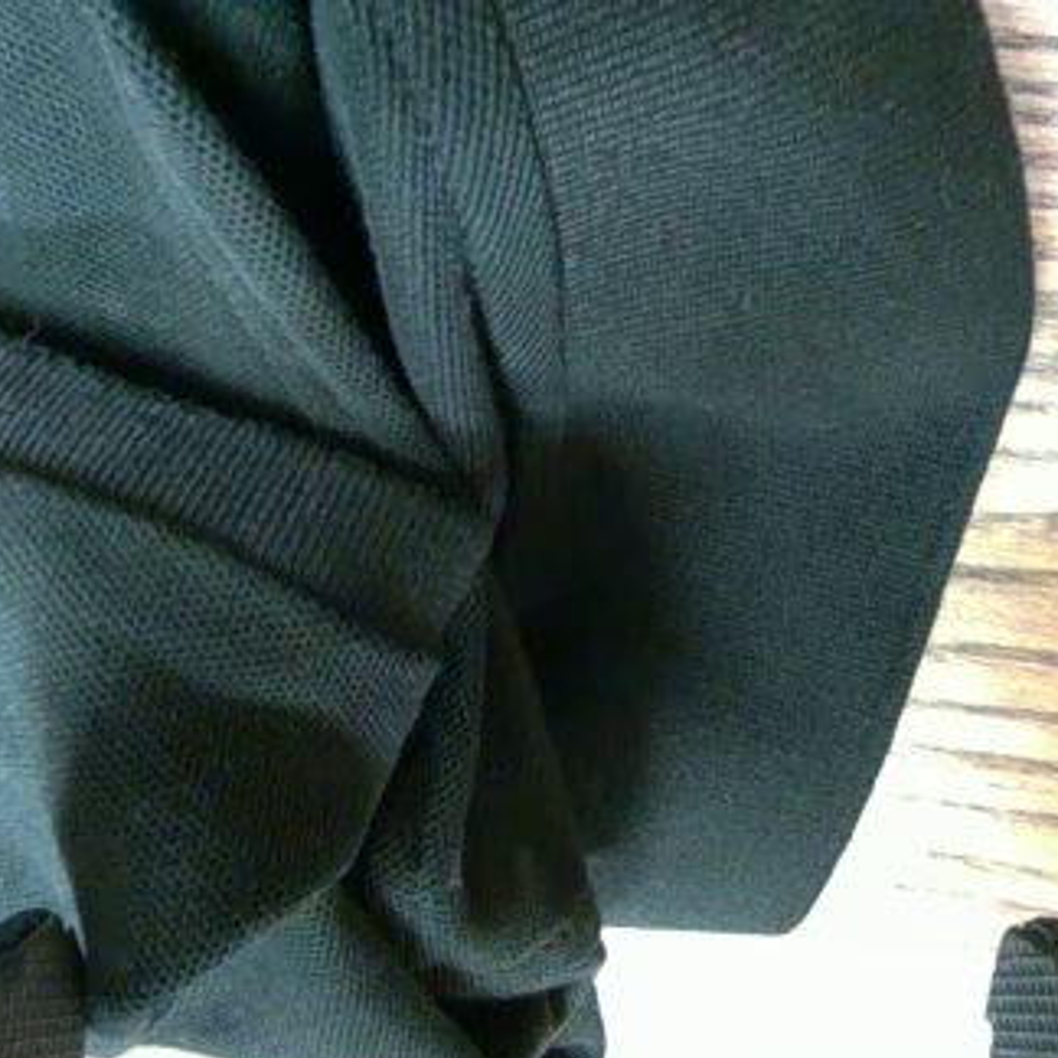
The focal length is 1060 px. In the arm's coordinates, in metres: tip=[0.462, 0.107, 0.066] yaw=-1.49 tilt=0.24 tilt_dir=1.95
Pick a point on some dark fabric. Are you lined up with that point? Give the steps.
Dark fabric: pixel (253, 455)
Going straight down, the gripper lands at: (620, 684)
Error right in the image: about -0.033 m
Error up in the image: about 0.038 m
Image right, in the arm's axes = (cos(yaw), sin(yaw)) = (cos(-1.49), sin(-1.49)) = (0.081, -0.997)
Image up, in the arm's axes = (-sin(yaw), cos(yaw)) = (0.997, 0.081)
Move = error right * image right + error up * image up = -0.033 * (0.081, -0.997) + 0.038 * (0.997, 0.081) = (0.035, 0.036) m
Target = tip + move = (0.462, 0.107) + (0.035, 0.036) = (0.497, 0.143) m
Distance to move = sqrt(0.035^2 + 0.036^2) = 0.050 m
Lined up (within 0.02 m)? 0.050 >= 0.02, so no
